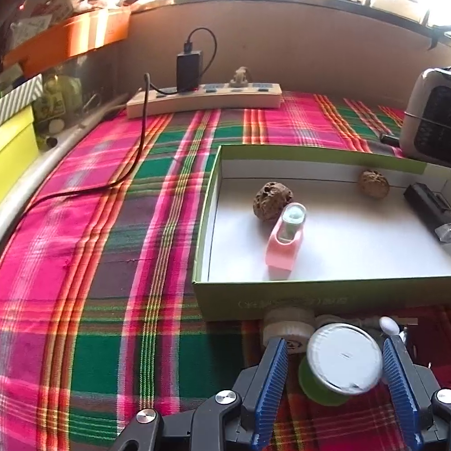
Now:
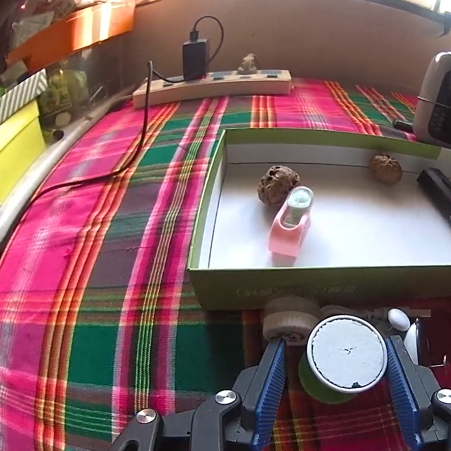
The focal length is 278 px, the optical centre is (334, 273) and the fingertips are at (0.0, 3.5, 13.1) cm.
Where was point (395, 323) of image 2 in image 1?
[387, 330]
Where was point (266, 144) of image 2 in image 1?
[260, 160]
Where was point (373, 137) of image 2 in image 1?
[362, 153]
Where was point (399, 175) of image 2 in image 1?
[387, 190]
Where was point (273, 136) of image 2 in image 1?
[266, 152]
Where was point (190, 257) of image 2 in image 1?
[194, 271]
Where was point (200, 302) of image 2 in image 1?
[202, 314]
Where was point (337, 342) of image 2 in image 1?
[336, 348]
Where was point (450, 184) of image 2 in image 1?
[435, 198]
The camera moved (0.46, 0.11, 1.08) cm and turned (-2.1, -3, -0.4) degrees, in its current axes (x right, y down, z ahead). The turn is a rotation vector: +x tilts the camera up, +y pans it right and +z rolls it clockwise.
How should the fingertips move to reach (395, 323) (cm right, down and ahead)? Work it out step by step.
Same point in image 1: (387, 330)
Lens distortion: small
Corrected for the turn = (387, 330) rotated by (2.1, 3, 0.4) degrees = (401, 320)
Disparity in x = 401 - 395 = 6 px, too small to triangulate
Estimated depth ≈ 12.3 cm
Right of the camera = (x - centre x) × depth / focal length = (395 - 334) × 12.3 / 278 = 2.7 cm
Down from the camera = (y - centre y) × depth / focal length = (323 - 273) × 12.3 / 278 = 2.2 cm
From the fingertips = (right, down, depth) - fingertips = (2.7, 2.2, 12.3) - (0.0, 3.5, 13.1) = (2.7, -1.3, -0.8) cm
Would closing now pinch that exact spot? maybe
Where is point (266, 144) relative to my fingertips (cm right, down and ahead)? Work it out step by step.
Same point in image 1: (260, 160)
Lens distortion: too large to triangulate
Estimated depth ≈ 20.8 cm
Right of the camera ≈ -5.6 cm
Down from the camera ≈ -10.7 cm
From the fingertips = (right, down, depth) - fingertips = (-5.6, -10.7, 20.8) - (0.0, 3.5, 13.1) = (-5.6, -14.2, 7.7) cm
Would closing now pinch that exact spot? no
